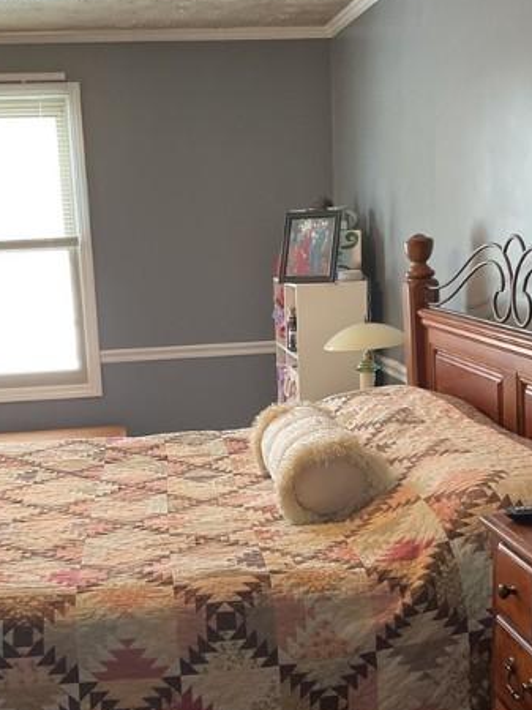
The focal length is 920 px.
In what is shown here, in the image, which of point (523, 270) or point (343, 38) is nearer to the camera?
point (523, 270)

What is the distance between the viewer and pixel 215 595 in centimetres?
179

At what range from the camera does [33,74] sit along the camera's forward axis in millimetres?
4690

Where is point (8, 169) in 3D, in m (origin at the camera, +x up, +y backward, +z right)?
(0.95, -4.80, -1.32)

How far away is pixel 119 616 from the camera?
68.7 inches

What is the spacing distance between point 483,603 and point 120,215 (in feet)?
11.5

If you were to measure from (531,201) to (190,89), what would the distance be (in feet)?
8.45

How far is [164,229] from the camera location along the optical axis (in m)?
4.90

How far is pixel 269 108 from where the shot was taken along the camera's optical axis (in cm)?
491

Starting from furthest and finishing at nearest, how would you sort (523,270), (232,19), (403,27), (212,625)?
(232,19) > (403,27) > (523,270) > (212,625)

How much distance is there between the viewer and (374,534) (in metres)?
2.01

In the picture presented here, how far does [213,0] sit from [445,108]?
1.39 metres

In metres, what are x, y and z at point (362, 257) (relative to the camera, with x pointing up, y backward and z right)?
(0.46, -4.51, 0.46)

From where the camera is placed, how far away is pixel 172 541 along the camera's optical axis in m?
2.12

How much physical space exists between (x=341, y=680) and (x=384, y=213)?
276cm

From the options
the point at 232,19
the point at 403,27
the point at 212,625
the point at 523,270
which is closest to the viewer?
the point at 212,625

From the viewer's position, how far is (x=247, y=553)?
2.00 m

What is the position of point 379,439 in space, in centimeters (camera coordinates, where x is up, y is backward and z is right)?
(-22, -244, 30)

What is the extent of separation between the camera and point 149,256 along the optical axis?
4.91 m

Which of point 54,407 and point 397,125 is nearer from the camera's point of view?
point 397,125

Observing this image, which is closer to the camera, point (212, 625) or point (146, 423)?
point (212, 625)

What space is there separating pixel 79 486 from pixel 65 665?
1.03 m

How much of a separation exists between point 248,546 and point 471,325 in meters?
1.07
